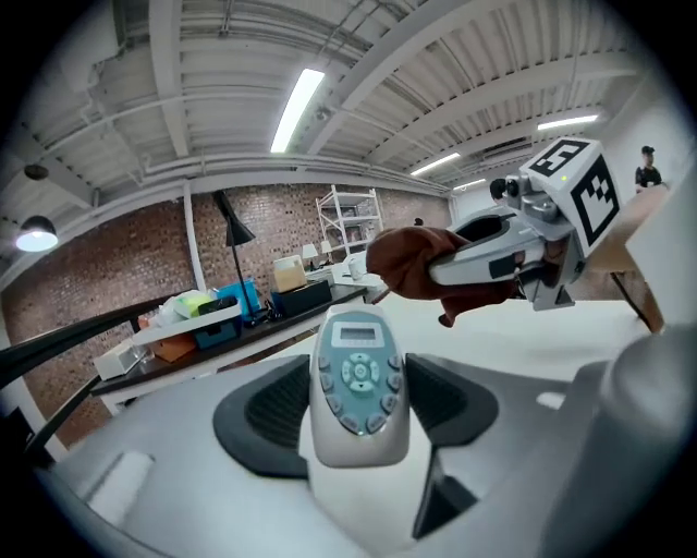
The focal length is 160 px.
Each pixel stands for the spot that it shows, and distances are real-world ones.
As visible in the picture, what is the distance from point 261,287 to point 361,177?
3.19 m

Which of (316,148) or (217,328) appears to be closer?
(217,328)

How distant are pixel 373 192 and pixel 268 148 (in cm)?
204.7

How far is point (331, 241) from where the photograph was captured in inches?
121.36

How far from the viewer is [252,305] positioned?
751 millimetres

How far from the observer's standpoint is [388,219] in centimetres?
411.0

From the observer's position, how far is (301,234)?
2786mm

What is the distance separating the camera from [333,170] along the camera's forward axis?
311.3cm

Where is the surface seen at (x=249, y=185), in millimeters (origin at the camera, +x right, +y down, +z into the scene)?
(-1671, -1477, 2264)

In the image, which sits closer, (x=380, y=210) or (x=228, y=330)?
(x=228, y=330)

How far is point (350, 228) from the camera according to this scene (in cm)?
325.2

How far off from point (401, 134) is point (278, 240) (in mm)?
2695

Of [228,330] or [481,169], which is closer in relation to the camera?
[228,330]

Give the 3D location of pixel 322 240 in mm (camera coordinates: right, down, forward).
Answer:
(-540, -664, 3029)

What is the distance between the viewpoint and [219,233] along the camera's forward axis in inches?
80.17

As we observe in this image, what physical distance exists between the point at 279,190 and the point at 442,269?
3139mm

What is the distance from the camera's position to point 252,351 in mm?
464
